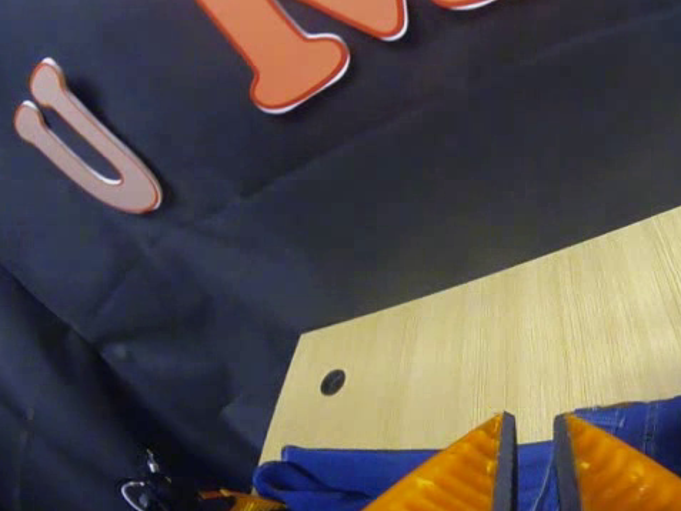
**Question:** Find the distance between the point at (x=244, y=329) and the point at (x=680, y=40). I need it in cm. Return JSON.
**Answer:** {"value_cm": 82.1}

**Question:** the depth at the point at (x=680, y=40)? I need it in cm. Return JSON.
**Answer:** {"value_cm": 28.4}

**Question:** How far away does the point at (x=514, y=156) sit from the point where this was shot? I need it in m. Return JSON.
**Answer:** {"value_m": 0.444}

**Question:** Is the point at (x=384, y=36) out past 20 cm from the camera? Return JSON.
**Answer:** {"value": true}

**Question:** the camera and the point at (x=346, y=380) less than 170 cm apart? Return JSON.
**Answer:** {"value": true}

